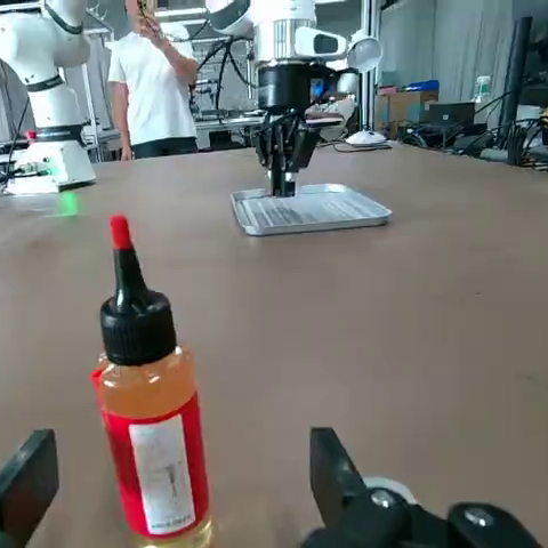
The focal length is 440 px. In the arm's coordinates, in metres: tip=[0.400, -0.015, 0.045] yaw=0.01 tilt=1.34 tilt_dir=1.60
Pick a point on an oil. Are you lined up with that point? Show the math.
Oil: at (150, 430)
Spot straight below the gripper: (187, 430)
Error right in the picture: about -0.009 m
Error up in the picture: about -0.017 m
Picture right, in the arm's axes = (cos(yaw), sin(yaw)) = (cos(0.01), sin(0.01)) = (1.000, 0.010)
Picture up, in the arm's axes = (-sin(yaw), cos(yaw)) = (-0.010, 1.000)
Move = error right * picture right + error up * picture up = -0.009 * (1.000, 0.010) + (-0.017) * (-0.010, 1.000) = (-0.009, -0.017) m
New position = tip + move = (0.400, -0.015) + (-0.009, -0.017) = (0.391, -0.032) m
Length of the move = sqrt((-0.009)^2 + (-0.017)^2) = 0.019 m
Lined up (within 0.02 m)? 0.019 < 0.02, so yes
